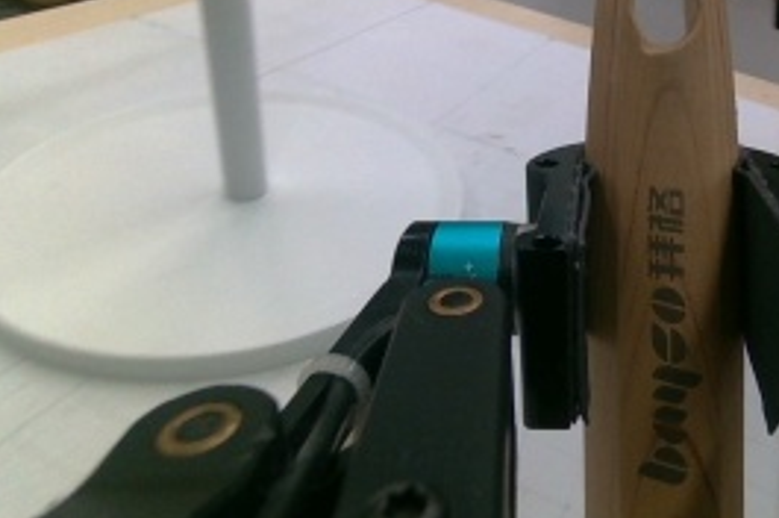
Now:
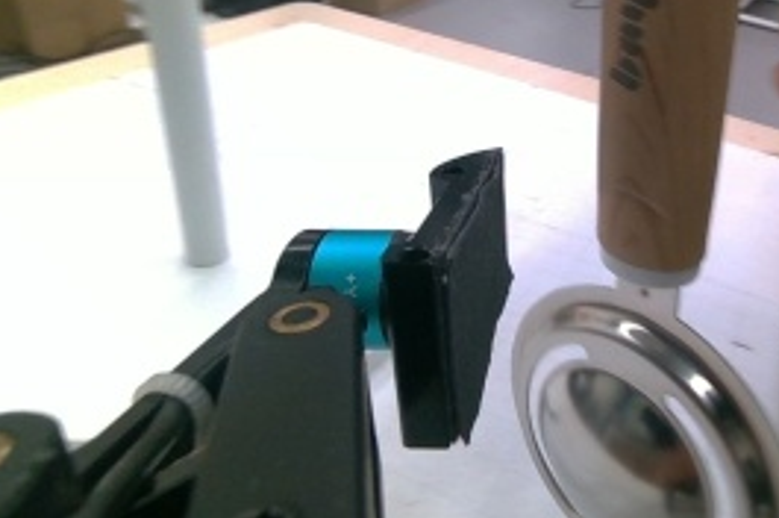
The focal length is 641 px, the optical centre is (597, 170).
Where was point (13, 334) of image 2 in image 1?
[67, 257]
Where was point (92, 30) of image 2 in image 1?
out of view
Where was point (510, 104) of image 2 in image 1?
[528, 55]
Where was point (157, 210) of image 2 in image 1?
[191, 145]
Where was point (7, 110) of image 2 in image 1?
[31, 45]
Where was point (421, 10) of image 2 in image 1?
out of view
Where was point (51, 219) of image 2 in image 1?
[90, 151]
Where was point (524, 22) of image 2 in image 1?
out of view
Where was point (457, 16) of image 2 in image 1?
out of view
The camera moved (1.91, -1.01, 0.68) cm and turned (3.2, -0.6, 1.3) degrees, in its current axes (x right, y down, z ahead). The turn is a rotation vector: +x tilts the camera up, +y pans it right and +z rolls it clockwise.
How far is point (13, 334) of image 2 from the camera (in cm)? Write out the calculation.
Match in image 1: (67, 257)
Lens distortion: small
Without the rotation = (67, 257) rotated by (-3.2, 0.6, -1.3) degrees = (76, 305)
Parallax in x = 76 - 13 = 63 px
Pixels from centre = 76 - 597 = -521 px
Depth = (focal length * move right - pixels from centre * move ahead) / parallax = (641 * 1.91 - (-521) * 0.68) / 63 = (1224.31 - (-354.28)) / 63 = 1578.59 / 63 = 25.1 cm
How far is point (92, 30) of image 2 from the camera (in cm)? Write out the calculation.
Match in image 1: out of view, so can't triangulate
Depth by eye: about 191.0 cm
